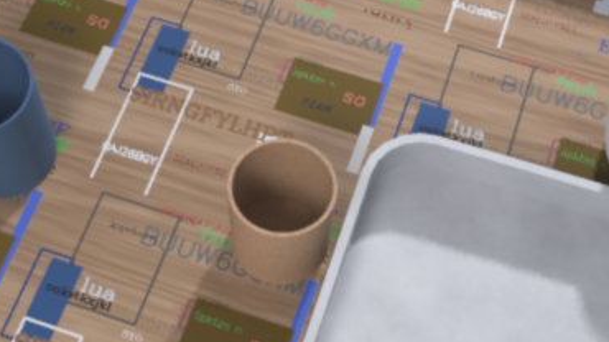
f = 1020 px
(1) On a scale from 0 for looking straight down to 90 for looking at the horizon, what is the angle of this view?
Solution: about 28 deg
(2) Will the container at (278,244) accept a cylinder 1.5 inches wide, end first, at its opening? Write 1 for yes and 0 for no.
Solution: 1
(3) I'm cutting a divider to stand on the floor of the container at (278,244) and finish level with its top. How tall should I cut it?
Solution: about 3.4 inches
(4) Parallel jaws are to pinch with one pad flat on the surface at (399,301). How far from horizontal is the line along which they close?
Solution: about 90 deg
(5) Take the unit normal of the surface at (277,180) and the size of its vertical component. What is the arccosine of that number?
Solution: about 90 deg
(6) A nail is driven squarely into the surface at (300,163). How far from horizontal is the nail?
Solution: about 0 deg
